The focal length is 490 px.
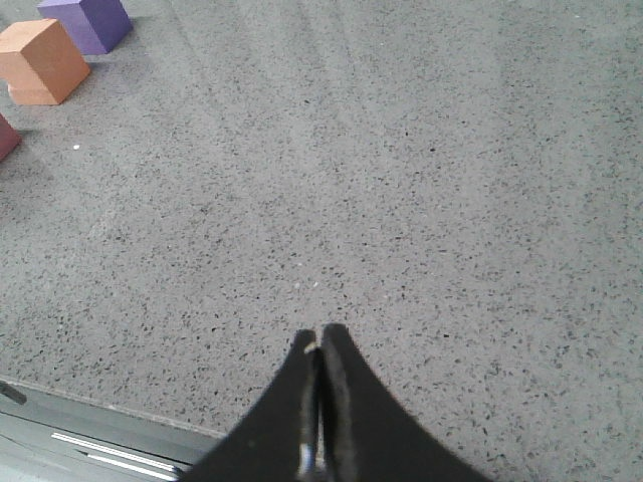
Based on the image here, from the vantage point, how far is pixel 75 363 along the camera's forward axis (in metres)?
0.296

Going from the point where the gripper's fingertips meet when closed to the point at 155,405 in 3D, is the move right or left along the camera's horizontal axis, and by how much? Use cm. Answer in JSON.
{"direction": "left", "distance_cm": 9.0}

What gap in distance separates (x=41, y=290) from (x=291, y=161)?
19.6 cm

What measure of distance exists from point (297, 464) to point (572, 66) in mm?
397

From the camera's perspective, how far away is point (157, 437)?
27.1 cm

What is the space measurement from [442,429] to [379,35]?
14.23 inches

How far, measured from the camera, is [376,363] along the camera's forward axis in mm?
254

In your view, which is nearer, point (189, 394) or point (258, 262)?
point (189, 394)

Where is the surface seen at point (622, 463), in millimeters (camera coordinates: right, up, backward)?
(124, -96, -203)

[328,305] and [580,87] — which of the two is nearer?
[328,305]

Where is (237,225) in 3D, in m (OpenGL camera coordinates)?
(-0.056, 0.003, -0.342)

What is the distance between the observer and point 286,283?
30.0 cm

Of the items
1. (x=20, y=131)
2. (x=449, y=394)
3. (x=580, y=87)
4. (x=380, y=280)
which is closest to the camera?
(x=449, y=394)

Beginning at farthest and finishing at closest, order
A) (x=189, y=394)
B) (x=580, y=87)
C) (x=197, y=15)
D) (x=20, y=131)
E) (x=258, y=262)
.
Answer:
(x=197, y=15), (x=20, y=131), (x=580, y=87), (x=258, y=262), (x=189, y=394)

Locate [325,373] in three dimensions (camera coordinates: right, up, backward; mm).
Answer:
(1, -26, -91)

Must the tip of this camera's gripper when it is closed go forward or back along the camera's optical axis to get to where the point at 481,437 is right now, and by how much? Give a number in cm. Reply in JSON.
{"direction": "forward", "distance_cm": 10.5}

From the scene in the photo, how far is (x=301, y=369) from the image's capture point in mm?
91

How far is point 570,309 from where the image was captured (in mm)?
251

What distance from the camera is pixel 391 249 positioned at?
30.0 cm

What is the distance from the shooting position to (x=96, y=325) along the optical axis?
311 mm

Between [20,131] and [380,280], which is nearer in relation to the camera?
[380,280]

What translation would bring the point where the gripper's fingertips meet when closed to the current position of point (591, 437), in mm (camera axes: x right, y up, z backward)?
(113, -56, -96)

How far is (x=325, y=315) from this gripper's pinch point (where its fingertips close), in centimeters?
16.4

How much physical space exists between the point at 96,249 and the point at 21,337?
74 millimetres

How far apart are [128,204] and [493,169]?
26.8 cm

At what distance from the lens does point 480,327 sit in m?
0.255

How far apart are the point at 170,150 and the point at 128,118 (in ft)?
0.261
